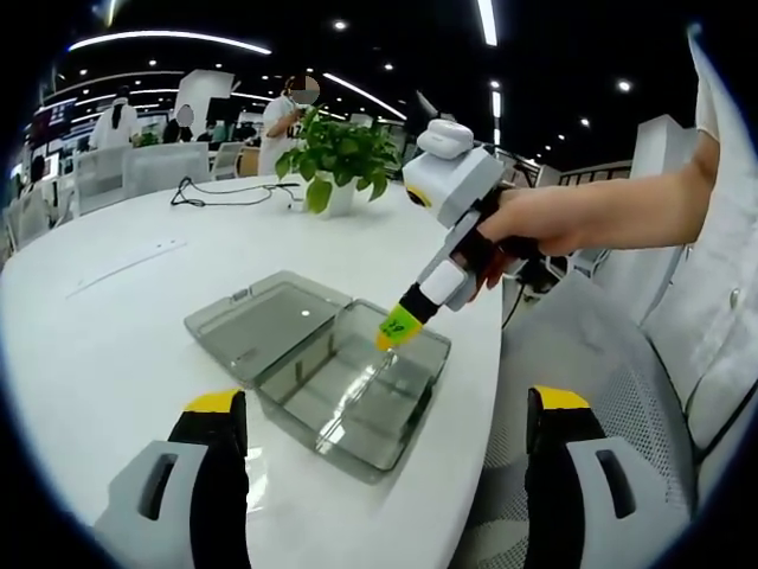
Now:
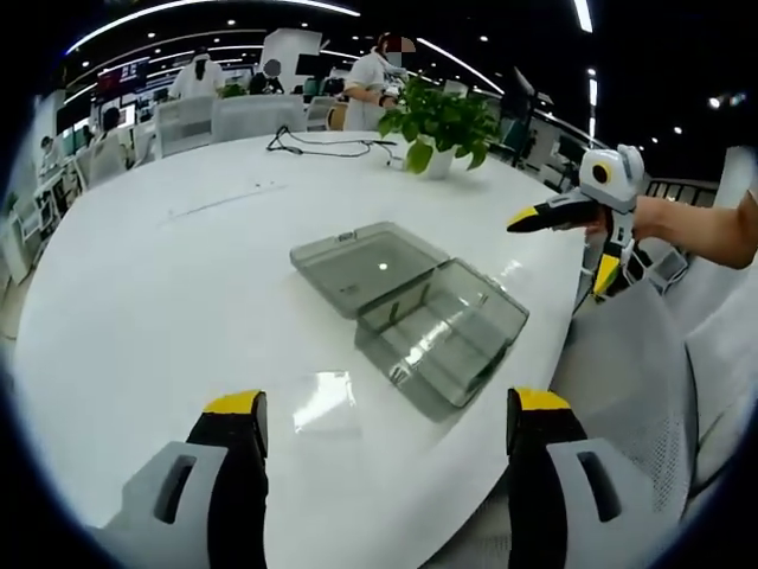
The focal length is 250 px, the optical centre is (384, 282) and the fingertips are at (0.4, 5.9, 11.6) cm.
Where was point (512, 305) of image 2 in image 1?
[430, 337]
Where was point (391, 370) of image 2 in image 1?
[309, 437]
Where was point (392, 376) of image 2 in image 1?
[312, 443]
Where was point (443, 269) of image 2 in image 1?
[348, 313]
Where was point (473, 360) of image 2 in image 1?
[400, 406]
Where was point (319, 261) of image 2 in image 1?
[216, 326]
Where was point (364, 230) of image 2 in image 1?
[259, 284]
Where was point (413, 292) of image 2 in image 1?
[317, 345]
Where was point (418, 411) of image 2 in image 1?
[350, 476]
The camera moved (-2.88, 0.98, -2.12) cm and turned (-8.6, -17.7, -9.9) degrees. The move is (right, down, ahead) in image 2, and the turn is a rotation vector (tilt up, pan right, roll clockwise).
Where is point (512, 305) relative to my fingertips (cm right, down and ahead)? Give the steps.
Same point in image 1: (430, 337)
Lens distortion: small
With the camera's turn undone = (430, 337) rotated by (8.6, 17.7, 9.9) degrees = (507, 317)
Shift in y = 317 - 305 = 12 px
Pixels from centre = 317 - 282 = 35 px
Depth = (focal length * move down - pixels from centre * move ahead) / shift = (250 * 0.98 - 35 * (-2.12)) / 12 = (245 - (-74.2)) / 12 = 319.2 / 12 = 26.6 cm
Right of the camera ≈ 15.0 cm
Down from the camera ≈ 2.6 cm
Offset = (right, down, depth) - fingertips = (15.0, 2.6, 26.6) - (0.4, 5.9, 11.6) = (14.6, -3.3, 15.0) cm
Between the fingers? no
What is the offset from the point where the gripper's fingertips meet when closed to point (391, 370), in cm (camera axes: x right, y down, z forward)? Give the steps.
Same point in image 1: (309, 437)
Lens distortion: too large to triangulate
Depth ≈ 20.4 cm
Right of the camera ≈ 0.6 cm
Down from the camera ≈ 7.5 cm
Offset = (right, down, depth) - fingertips = (0.6, 7.5, 20.4) - (0.4, 5.9, 11.6) = (0.2, 1.6, 8.8) cm
Between the fingers? no
